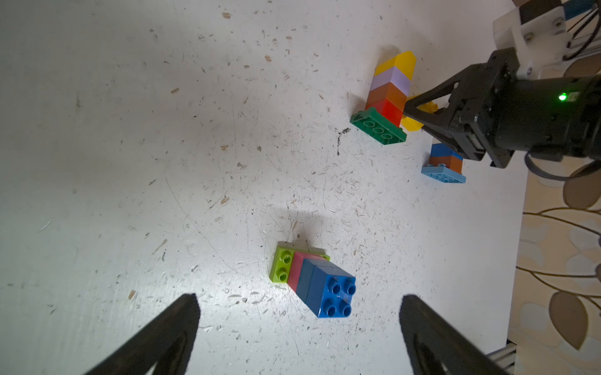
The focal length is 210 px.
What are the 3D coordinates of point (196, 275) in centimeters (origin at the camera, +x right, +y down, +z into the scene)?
(-8.8, 7.0, 17.9)

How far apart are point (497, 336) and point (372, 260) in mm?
468

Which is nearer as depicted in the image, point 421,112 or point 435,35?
point 421,112

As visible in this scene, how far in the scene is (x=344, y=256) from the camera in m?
0.255

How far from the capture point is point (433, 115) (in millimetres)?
235

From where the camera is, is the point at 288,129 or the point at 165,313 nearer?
the point at 165,313

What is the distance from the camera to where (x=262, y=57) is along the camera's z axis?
19.7 centimetres

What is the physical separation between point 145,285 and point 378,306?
273mm

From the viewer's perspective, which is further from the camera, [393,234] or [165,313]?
[393,234]

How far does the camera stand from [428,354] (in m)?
0.079

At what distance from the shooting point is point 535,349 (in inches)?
20.29

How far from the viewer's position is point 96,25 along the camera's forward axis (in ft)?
0.469

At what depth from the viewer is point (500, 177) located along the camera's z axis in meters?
0.451

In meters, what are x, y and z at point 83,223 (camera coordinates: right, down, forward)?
(-0.149, 0.023, 0.144)

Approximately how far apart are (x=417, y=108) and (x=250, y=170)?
21.5 cm

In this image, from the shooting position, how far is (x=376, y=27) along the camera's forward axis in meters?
0.262

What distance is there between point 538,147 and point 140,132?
33.4 centimetres
